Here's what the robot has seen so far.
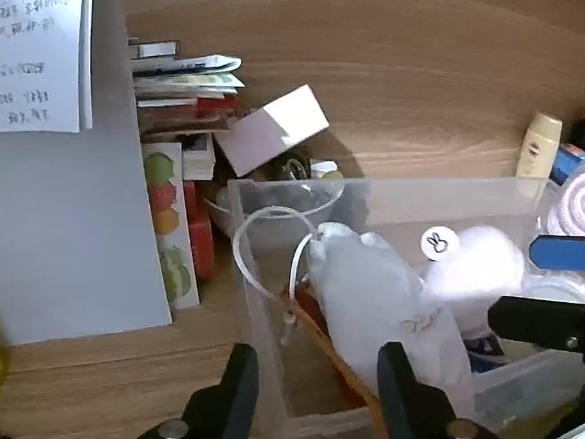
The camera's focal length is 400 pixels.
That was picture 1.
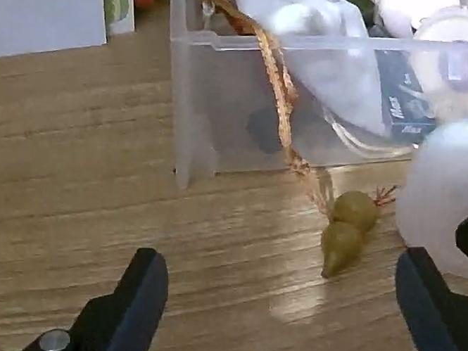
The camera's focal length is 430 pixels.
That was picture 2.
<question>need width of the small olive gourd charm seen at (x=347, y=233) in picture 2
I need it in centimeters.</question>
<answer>1.8 centimeters</answer>
